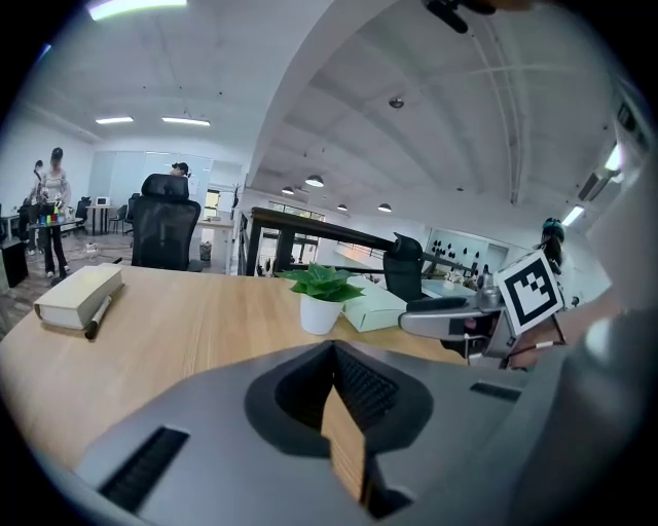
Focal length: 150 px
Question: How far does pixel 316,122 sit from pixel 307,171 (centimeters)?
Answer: 267.0 centimeters.

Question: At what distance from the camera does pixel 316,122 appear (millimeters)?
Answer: 2966 millimeters.

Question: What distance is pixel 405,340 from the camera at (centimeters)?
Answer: 36.9 centimeters.

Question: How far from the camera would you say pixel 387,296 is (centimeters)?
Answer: 50.8 centimeters.

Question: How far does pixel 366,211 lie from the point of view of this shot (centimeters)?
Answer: 688.1 centimeters.

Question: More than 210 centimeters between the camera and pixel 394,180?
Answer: Yes.

